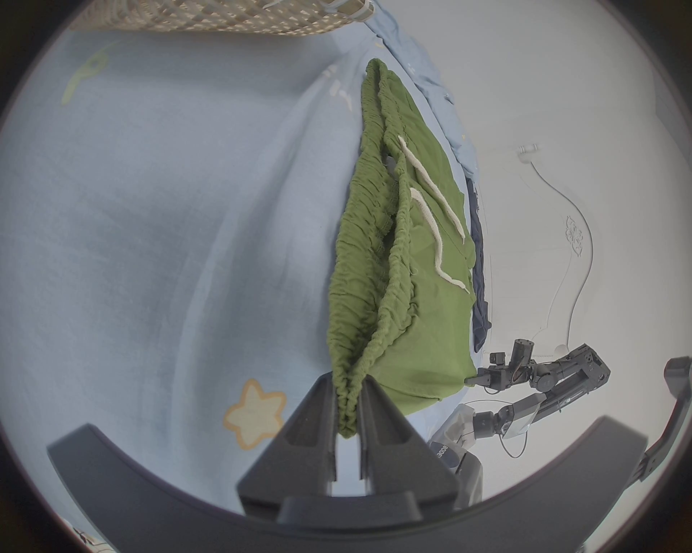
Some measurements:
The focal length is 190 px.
1. What's the z-distance of the point at (222, 175) from the camera, in centimeters? No need to be exact. Return JSON.
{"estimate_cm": 7}
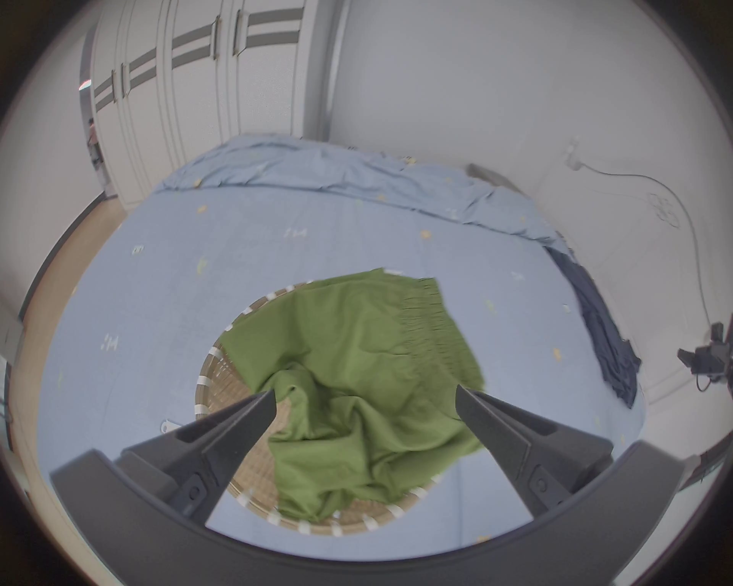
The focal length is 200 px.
2. What's the z-distance of the point at (325, 356) from the camera, in centimeters? No need to be exact. Return JSON.
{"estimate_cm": 21}
